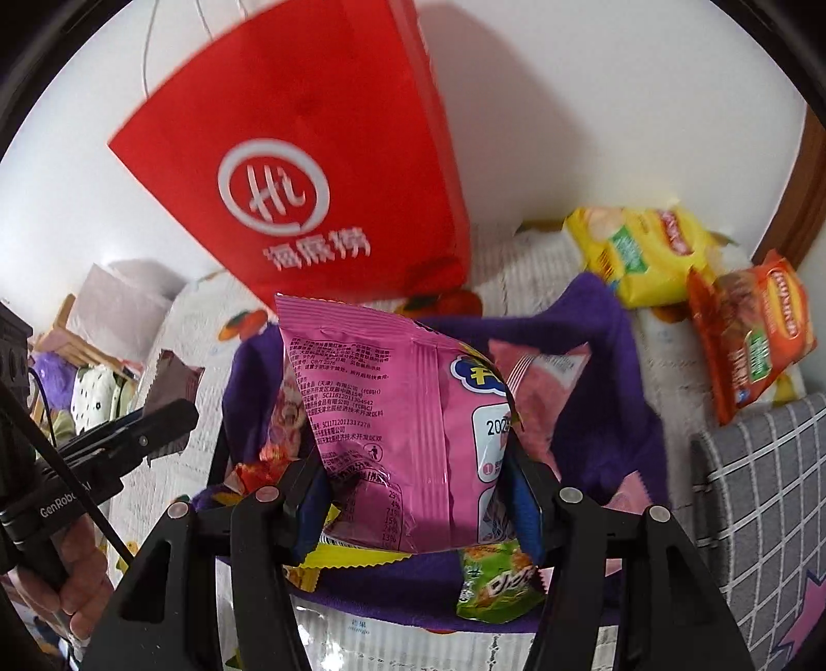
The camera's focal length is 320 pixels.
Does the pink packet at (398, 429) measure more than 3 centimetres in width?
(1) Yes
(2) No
1
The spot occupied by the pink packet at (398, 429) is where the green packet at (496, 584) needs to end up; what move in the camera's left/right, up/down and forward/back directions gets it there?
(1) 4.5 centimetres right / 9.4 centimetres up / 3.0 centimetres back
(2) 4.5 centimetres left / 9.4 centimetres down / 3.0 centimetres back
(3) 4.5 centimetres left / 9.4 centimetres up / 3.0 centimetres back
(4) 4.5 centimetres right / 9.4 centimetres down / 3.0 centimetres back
3
